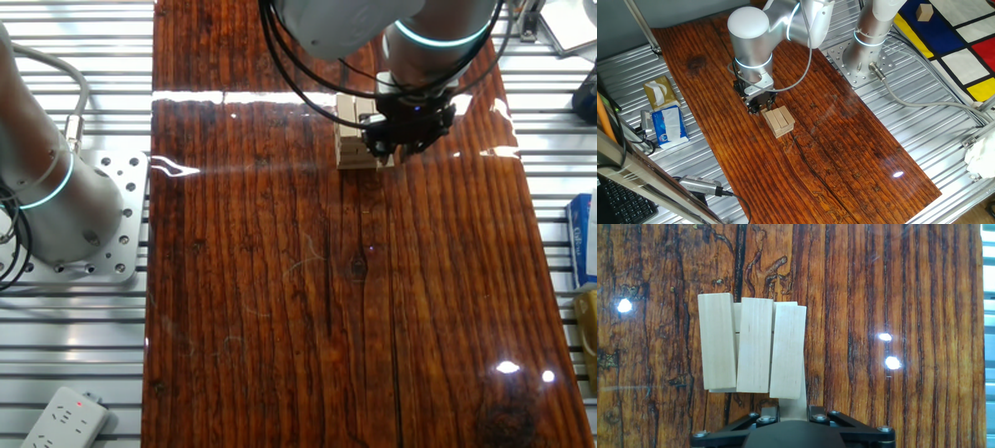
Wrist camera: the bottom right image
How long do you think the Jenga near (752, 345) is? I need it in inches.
About 3.0in.

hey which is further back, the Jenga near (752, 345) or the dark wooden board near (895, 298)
The dark wooden board, I'd say.

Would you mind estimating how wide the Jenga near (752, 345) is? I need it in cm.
I'd estimate 2.5cm.

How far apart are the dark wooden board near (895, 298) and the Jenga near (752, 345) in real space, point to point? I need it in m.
About 0.184m.

